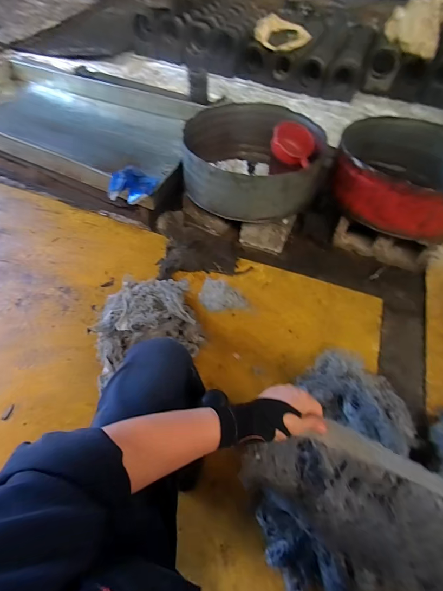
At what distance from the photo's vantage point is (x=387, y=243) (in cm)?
128.2

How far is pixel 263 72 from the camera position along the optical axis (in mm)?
2325

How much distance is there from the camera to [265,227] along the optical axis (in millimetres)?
1246

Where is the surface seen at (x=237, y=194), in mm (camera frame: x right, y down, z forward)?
(55, -345, 1124)

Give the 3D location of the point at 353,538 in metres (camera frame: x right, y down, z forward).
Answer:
(0.235, 0.431, 0.580)

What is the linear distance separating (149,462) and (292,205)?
3.352 feet

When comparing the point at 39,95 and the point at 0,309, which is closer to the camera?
the point at 0,309

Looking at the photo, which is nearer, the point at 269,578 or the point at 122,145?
the point at 269,578

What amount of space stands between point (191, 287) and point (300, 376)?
19.74 inches

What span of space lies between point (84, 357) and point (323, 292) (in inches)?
33.08

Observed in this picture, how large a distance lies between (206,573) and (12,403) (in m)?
0.683

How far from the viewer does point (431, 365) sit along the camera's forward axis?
1.111 metres

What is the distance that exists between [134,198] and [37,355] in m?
0.621

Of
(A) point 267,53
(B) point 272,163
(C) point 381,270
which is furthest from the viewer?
(A) point 267,53

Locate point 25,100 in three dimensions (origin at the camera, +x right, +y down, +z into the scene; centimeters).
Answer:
(-107.9, -107.3, 179.8)

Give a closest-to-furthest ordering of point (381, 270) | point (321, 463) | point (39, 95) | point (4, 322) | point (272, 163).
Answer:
1. point (321, 463)
2. point (4, 322)
3. point (381, 270)
4. point (272, 163)
5. point (39, 95)

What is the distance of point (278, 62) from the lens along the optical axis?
229.4 centimetres

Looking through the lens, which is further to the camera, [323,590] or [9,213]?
[9,213]

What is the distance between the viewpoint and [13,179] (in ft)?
5.130

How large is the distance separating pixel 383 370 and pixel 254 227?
0.673m

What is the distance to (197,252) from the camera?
1295mm

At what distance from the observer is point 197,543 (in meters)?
0.768

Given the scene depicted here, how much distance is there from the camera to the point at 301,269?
140.8 centimetres
